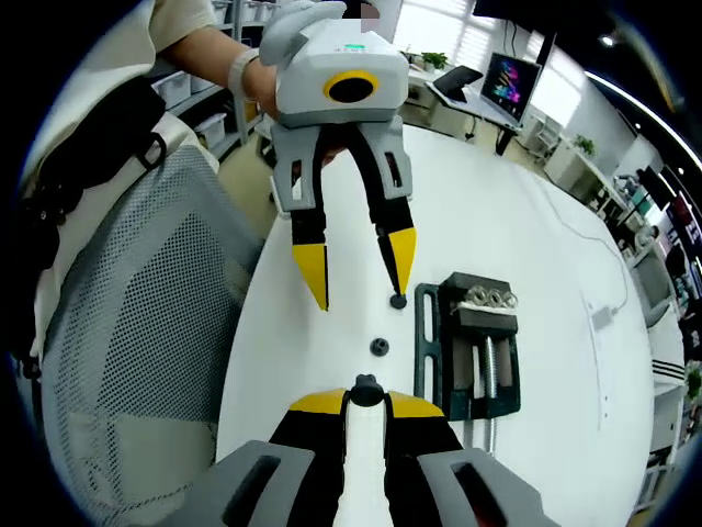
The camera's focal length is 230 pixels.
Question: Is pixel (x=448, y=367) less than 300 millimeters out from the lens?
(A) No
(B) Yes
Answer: (B)

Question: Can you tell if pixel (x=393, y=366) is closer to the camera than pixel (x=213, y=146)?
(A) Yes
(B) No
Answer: (A)

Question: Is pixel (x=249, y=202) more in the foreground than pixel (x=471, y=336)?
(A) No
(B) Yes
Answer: (A)

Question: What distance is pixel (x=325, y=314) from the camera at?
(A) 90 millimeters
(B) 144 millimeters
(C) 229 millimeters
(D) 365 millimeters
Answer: (C)

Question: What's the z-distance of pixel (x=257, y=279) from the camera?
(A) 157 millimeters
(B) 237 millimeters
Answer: (B)

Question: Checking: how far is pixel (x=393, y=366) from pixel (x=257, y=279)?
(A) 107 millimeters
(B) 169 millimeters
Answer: (B)

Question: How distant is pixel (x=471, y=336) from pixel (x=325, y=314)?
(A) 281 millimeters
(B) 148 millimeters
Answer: (B)

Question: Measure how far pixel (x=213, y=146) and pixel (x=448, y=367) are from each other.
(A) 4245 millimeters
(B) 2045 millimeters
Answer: (B)

